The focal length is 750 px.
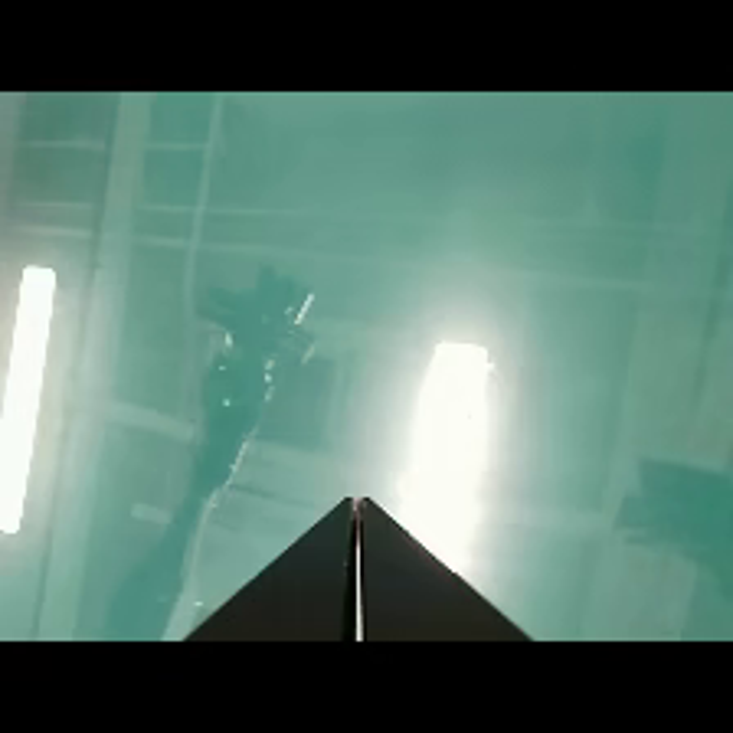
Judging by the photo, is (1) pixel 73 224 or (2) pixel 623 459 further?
(1) pixel 73 224

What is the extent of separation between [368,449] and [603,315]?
14.1cm

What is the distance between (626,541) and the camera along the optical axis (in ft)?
1.155

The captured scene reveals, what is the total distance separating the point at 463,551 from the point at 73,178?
374 mm

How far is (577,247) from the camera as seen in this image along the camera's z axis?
0.370 meters

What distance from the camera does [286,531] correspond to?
44.1 cm

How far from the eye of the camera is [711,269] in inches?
13.42

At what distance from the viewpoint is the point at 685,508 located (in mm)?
342

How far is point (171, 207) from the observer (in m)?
0.500

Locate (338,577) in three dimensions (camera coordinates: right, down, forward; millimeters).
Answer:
(3, 29, 127)

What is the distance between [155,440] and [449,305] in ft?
0.695

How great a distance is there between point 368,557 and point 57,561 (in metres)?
0.418

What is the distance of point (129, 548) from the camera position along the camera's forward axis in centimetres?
49.6

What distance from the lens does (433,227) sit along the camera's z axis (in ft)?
1.332

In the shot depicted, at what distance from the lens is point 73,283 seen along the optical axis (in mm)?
523

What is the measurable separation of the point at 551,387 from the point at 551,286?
5.1cm

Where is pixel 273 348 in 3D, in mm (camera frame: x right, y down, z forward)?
(-27, -35, 451)

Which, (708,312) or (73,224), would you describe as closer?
(708,312)

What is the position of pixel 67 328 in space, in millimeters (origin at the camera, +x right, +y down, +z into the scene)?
(-172, -54, 515)

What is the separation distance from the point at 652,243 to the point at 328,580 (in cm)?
29.8
